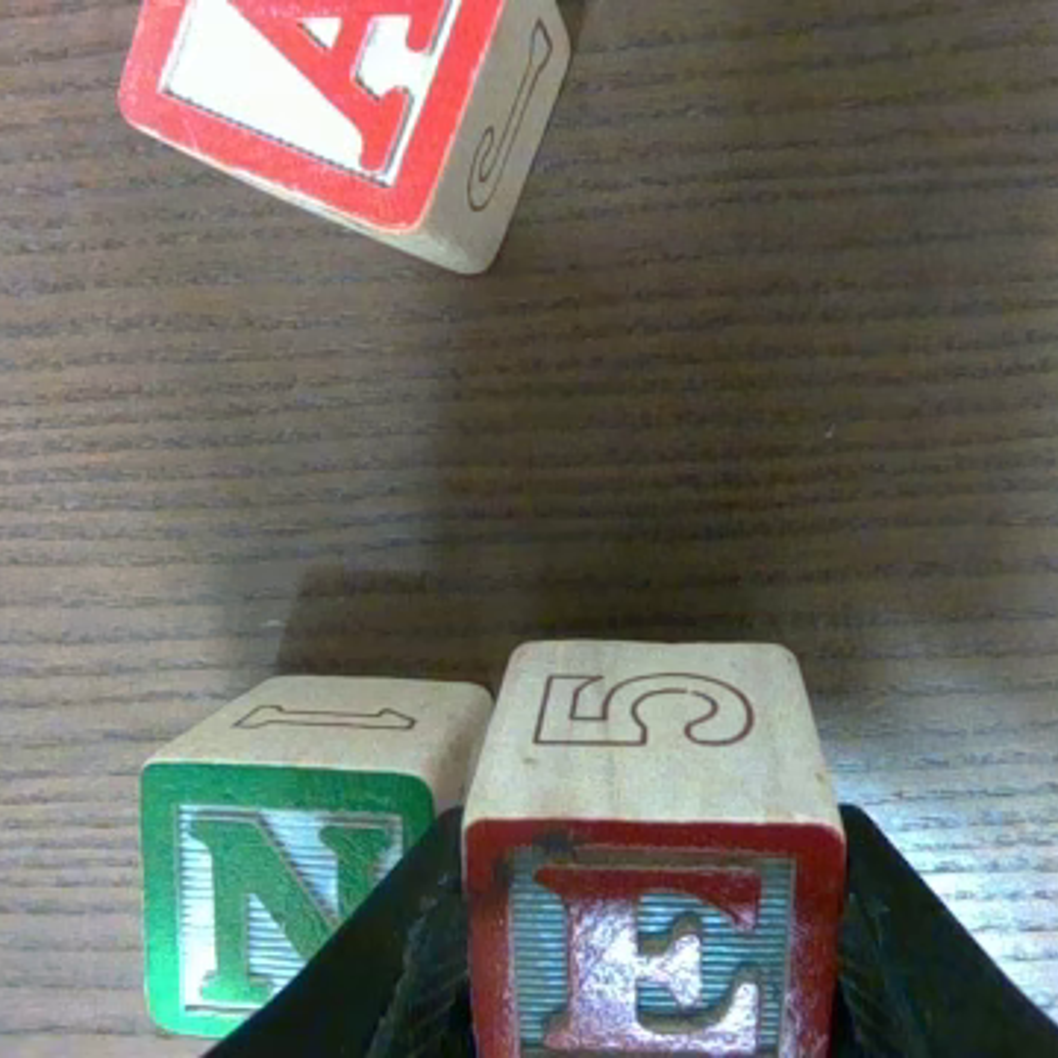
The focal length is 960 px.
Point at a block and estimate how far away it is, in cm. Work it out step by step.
Pixel: (656, 850)
Edges: (465, 849), (844, 849)
Apparent size = 844 - 465 = 379 px
Actual size ≈ 2.9 cm
Distance = focal length * actual size / apparent size = 960 * 2.9 / 379 = 7.3 cm
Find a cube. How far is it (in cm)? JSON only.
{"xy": [368, 104], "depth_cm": 8.3}
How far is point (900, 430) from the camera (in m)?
0.114
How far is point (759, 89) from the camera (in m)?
0.110
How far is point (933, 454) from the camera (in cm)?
11.4
